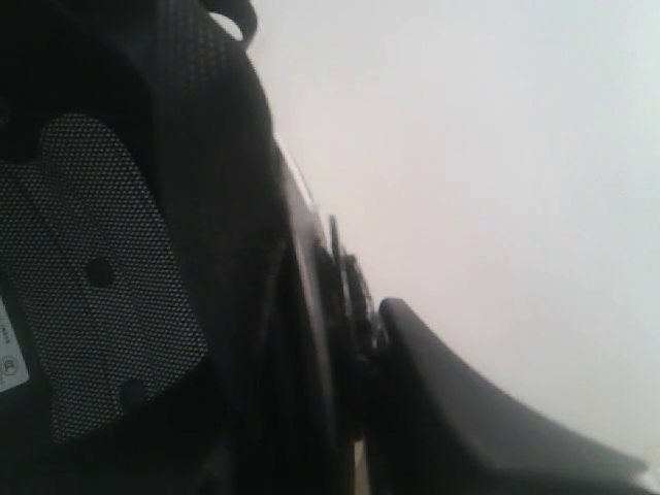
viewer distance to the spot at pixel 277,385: 8.7 centimetres
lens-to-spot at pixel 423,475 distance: 7.2 centimetres
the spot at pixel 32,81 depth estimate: 15.6 centimetres
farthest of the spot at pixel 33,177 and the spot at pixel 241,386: The spot at pixel 33,177
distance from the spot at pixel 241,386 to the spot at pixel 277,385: 1.1 centimetres
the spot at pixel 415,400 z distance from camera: 7.9 centimetres
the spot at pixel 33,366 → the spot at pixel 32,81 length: 8.9 centimetres
